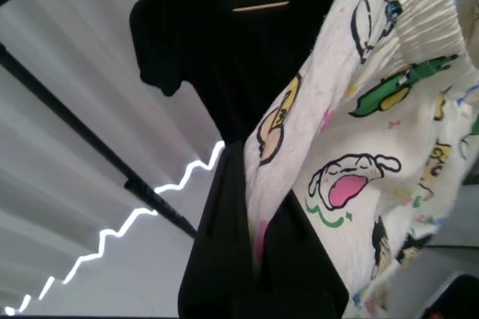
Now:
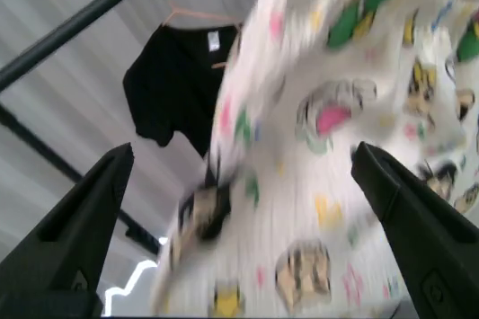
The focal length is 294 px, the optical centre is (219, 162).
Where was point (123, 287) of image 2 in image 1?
[117, 228]
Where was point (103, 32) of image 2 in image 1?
out of view
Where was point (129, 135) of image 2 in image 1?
[132, 79]
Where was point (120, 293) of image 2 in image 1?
[114, 234]
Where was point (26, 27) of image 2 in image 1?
out of view
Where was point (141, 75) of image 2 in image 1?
[151, 12]
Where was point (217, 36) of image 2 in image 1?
out of view
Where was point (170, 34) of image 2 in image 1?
out of view
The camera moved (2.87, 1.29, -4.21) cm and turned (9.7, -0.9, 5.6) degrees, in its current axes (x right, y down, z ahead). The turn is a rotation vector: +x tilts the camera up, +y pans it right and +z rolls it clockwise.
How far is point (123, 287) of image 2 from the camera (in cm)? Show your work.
Match in image 1: (117, 228)
Lens distortion: small
Corrected for the turn = (117, 228) rotated by (-9.7, 0.9, -5.6) degrees = (126, 293)
Disparity in y = 293 − 287 = 6 px, too small to triangulate
Depth by eye ≈ 152.0 cm
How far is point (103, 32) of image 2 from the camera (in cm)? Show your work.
Match in image 1: out of view, so can't triangulate
Depth by eye ≈ 82.1 cm
